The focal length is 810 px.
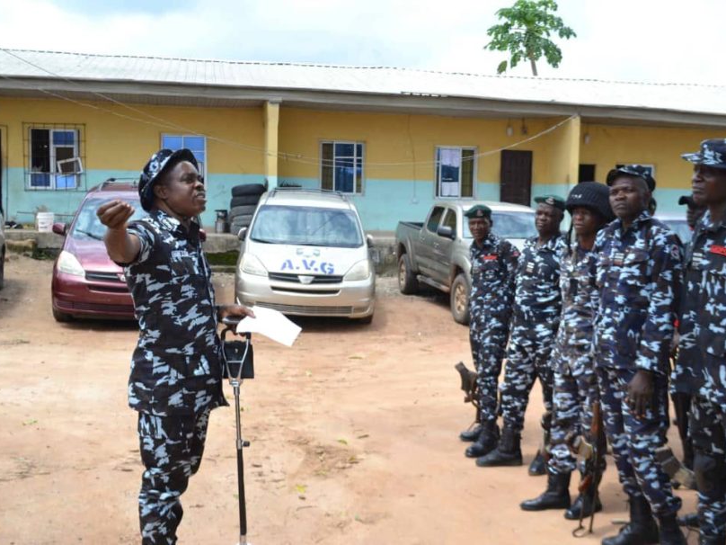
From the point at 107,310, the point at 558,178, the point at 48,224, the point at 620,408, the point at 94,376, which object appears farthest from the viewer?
the point at 558,178

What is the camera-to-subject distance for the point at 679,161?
2023 centimetres

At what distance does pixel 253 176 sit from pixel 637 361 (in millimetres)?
14679

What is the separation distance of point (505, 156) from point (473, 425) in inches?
536

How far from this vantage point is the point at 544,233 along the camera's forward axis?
532 cm

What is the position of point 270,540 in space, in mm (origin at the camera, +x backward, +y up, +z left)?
(-4473, -1471, 507)

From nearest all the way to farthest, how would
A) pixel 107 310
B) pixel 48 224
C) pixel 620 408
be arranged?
pixel 620 408 < pixel 107 310 < pixel 48 224

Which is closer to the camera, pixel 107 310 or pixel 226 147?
pixel 107 310

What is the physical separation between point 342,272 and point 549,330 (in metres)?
6.03

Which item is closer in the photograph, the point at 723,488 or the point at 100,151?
the point at 723,488

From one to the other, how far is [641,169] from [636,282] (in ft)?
1.99

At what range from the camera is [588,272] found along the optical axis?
449 cm

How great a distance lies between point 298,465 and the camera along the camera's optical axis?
225 inches

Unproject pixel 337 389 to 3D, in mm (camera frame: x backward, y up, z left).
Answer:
(-8161, -1179, 257)

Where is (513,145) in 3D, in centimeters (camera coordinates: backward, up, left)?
(-1923, 302, -358)

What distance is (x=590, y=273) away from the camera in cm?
448

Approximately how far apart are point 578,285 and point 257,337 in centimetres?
667

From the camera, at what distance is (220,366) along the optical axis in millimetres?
3592

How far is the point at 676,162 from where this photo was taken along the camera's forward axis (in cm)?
2021

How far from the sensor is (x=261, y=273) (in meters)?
10.9

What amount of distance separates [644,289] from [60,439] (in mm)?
4350

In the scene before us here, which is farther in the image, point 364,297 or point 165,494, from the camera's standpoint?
point 364,297

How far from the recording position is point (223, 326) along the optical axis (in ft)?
34.9
